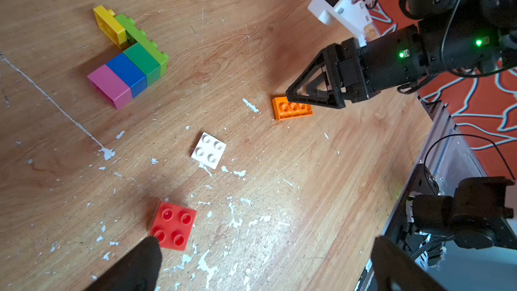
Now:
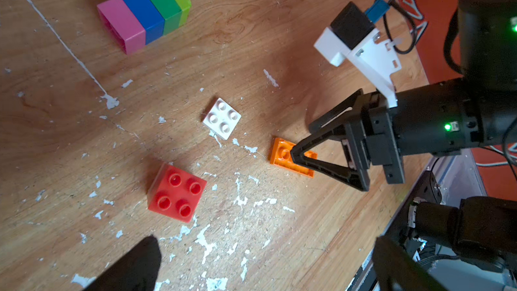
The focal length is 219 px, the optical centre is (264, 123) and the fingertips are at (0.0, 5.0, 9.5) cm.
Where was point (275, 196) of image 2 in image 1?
[269, 214]
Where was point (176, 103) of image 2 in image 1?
[166, 144]
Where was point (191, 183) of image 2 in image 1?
[182, 215]
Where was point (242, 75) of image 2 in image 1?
[223, 108]
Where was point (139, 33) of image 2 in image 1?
[125, 92]
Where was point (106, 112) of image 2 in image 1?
[105, 163]
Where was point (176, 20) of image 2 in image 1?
[156, 73]
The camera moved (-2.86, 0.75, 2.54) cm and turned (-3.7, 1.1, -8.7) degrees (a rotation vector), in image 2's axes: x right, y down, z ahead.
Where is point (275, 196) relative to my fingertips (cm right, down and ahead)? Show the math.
Match in image 1: (269, 214)
Lens distortion: small
With the camera's turn undone = (269, 214) rotated by (3.7, -1.1, 8.7) degrees = (252, 197)
Disparity in x = 252 - 275 = -23 px
Pixels from centre = 252 - 264 = -12 px
Depth = (focal length × move right - pixels from centre × move ahead) / disparity = (219 × (-2.86) - (-12) × 2.54) / (-23) = (-626.34 - (-30.48)) / (-23) = -595.86 / (-23) = 25.9 cm
Right of the camera ≈ 1.2 cm
Down from the camera ≈ 8.2 cm
Offset = (right, down, depth) - fingertips = (1.2, 8.2, 25.9) - (0.0, 5.0, 9.5) = (1.2, 3.2, 16.4) cm
Is that point where the fingertips would close? no
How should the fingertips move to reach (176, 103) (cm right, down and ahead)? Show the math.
Match in image 1: (166, 144)
Lens distortion: small
With the camera's turn undone = (166, 144) rotated by (3.7, -1.1, 8.7) degrees = (160, 115)
Disparity in x = 160 - 176 = -16 px
Pixels from centre = 160 - 264 = -104 px
Depth = (focal length × move right - pixels from centre × move ahead) / disparity = (219 × (-2.86) - (-104) × 2.54) / (-16) = (-626.34 - (-264.16)) / (-16) = -362.18 / (-16) = 22.6 cm
Right of the camera ≈ -9.1 cm
Down from the camera ≈ -1.9 cm
Offset = (right, down, depth) - fingertips = (-9.1, -1.9, 22.6) - (0.0, 5.0, 9.5) = (-9.1, -6.9, 13.1) cm
Is that point where the fingertips would close? no
